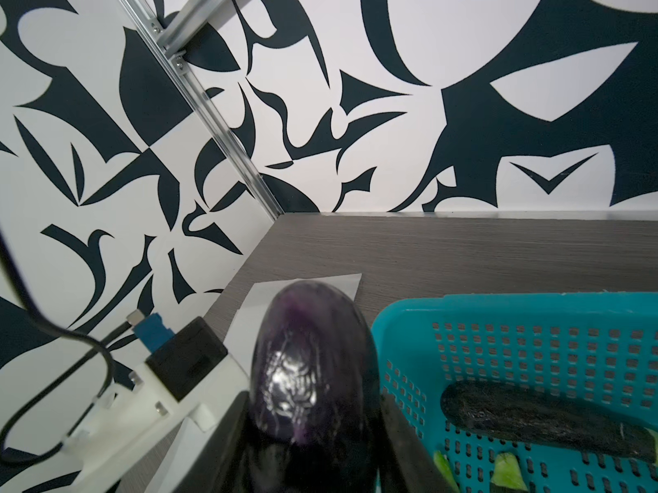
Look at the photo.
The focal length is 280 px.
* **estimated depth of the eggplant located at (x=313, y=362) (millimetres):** 71
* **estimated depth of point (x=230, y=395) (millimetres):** 139
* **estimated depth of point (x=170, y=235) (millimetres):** 589
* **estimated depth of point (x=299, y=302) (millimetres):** 80
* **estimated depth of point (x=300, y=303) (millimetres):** 80
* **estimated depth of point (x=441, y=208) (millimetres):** 499
